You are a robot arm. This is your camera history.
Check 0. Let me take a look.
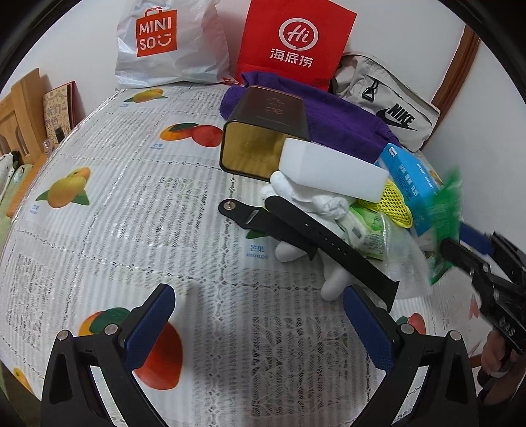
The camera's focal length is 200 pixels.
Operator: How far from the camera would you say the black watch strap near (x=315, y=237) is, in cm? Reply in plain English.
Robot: Roughly 14.7 centimeters from the viewpoint.
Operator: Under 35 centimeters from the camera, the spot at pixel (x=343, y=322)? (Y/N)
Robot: Y
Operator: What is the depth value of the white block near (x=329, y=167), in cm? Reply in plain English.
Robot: It's about 13.1 centimeters away.
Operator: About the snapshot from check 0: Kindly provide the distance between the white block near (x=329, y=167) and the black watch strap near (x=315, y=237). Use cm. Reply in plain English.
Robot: Looks like 5.2 centimeters.
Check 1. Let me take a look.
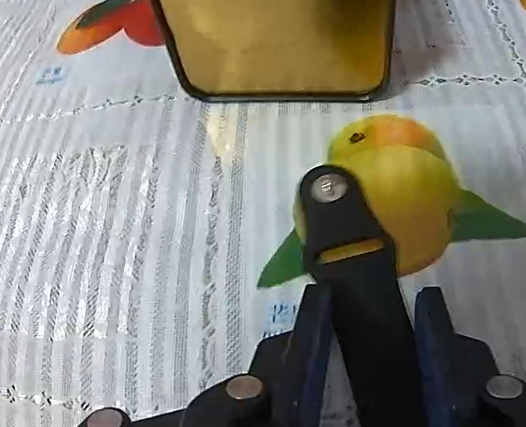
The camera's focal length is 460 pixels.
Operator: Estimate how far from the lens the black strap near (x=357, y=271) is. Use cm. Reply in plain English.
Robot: 12.7 centimeters or so.
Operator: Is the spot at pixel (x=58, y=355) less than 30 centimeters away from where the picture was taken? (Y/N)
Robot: Y
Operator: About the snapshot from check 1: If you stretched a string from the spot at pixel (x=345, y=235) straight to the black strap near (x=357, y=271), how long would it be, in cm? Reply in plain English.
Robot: It comes to 1.2 centimeters.
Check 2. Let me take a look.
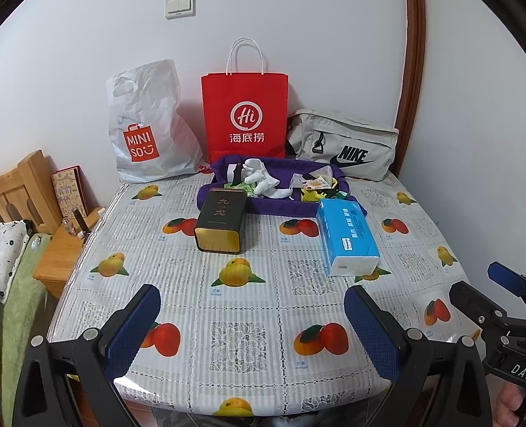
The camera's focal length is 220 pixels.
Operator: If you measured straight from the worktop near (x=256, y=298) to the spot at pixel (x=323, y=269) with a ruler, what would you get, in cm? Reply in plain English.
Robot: Estimated: 13.4 centimeters.
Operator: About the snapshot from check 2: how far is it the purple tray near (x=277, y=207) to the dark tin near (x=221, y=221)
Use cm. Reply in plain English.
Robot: roughly 14.9 centimeters
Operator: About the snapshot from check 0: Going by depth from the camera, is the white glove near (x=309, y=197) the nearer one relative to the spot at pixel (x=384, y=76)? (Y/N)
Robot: Y
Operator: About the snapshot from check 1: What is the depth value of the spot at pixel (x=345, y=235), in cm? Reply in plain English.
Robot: 13.3 centimeters or so.
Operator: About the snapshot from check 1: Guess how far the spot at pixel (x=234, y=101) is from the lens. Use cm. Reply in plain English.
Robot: Maybe 17.8 centimeters.
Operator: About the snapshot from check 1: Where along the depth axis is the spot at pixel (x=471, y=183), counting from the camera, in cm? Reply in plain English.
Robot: The spot at pixel (x=471, y=183) sits about 14.2 centimeters away.
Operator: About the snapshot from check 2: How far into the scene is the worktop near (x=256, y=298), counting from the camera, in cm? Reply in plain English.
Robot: I'd say 33.0 centimeters.
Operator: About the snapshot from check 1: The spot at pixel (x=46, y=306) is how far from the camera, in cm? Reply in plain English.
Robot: 14.5 centimeters from the camera.
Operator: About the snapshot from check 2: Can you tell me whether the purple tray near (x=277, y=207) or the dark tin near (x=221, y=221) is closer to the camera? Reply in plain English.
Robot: It looks like the dark tin is nearer.
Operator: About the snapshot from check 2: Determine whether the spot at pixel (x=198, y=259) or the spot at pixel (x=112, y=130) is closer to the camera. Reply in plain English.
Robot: That's the spot at pixel (x=198, y=259).
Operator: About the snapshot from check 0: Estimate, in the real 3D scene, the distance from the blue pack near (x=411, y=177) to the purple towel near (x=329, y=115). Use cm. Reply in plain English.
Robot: They're about 23.7 centimeters apart.
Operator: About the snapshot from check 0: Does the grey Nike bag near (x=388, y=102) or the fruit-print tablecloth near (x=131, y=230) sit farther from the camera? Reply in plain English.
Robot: I'd go with the grey Nike bag.
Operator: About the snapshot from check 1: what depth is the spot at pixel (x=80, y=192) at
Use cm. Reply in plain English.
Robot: Depth: 16.7 centimeters.
